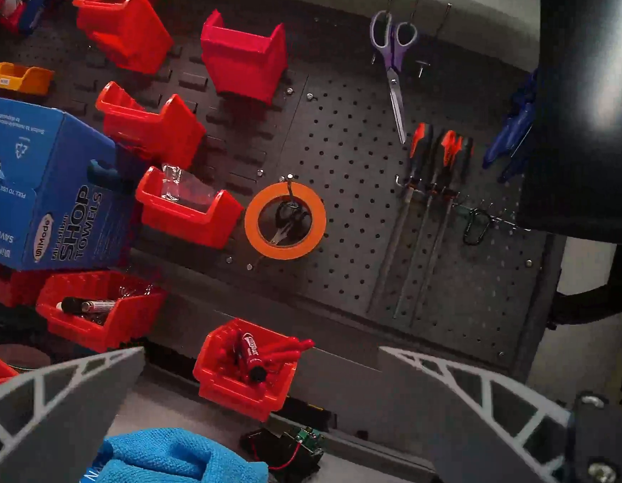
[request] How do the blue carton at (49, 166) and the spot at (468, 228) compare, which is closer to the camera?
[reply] Should be the blue carton at (49, 166).
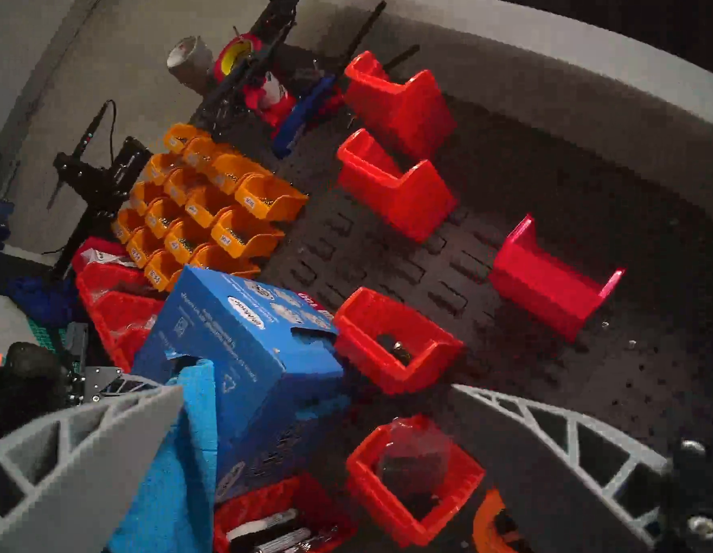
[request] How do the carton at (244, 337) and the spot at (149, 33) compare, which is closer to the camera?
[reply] Should be the carton at (244, 337).
